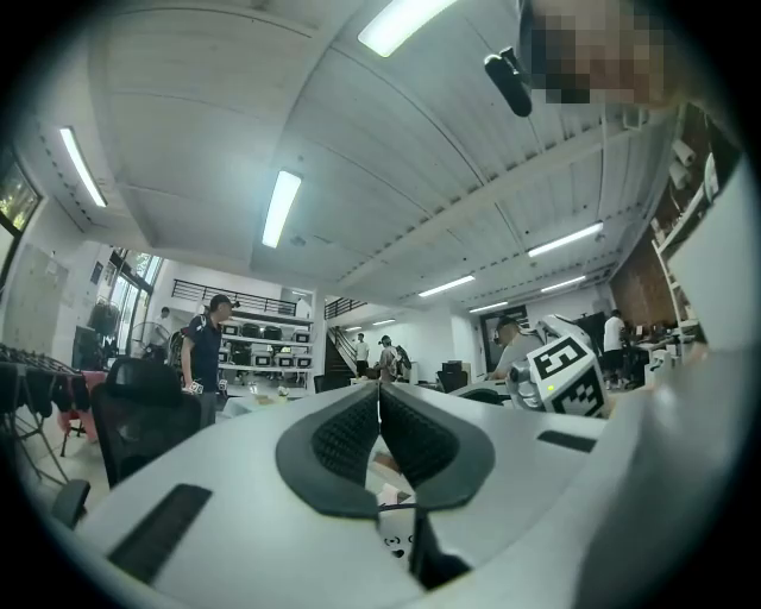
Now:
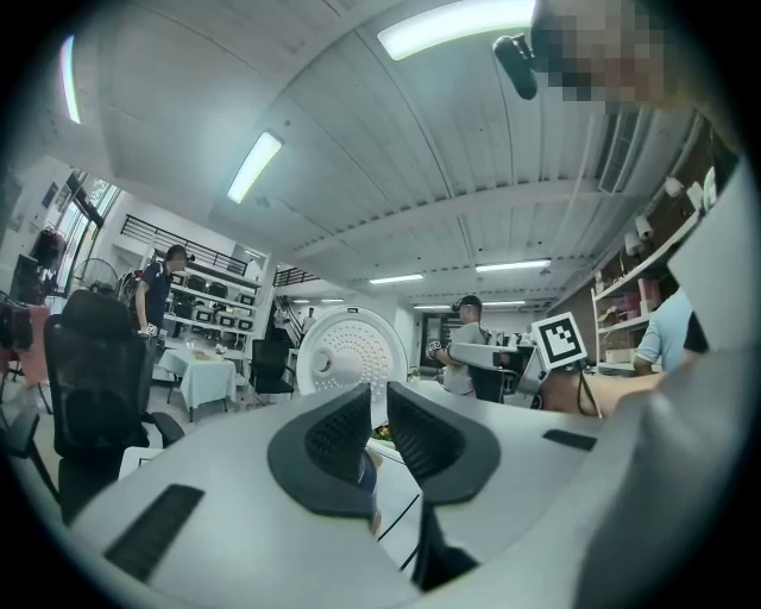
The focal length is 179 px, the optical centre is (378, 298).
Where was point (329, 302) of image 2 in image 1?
[381, 324]
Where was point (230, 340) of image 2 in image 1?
[292, 378]
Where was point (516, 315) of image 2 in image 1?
[579, 294]
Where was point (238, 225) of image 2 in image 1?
[280, 269]
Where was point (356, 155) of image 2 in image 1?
[375, 170]
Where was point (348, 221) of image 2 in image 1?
[385, 240]
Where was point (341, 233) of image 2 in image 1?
[380, 253]
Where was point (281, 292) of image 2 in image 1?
[332, 323]
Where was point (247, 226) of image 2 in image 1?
[289, 268]
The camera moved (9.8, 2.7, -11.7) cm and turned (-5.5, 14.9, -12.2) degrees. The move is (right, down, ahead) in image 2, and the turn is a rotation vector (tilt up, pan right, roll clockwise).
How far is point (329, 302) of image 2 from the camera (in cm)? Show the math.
Same point in image 1: (381, 324)
Lens distortion: small
Corrected for the turn = (381, 324) rotated by (5.5, -14.9, 12.2) degrees = (330, 302)
Shift in x = 330 − 329 = 1 px, too small to triangulate
Depth ≈ 555.4 cm
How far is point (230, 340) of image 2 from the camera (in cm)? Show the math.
Same point in image 1: (292, 378)
Lens distortion: too large to triangulate
Depth ≈ 489.6 cm
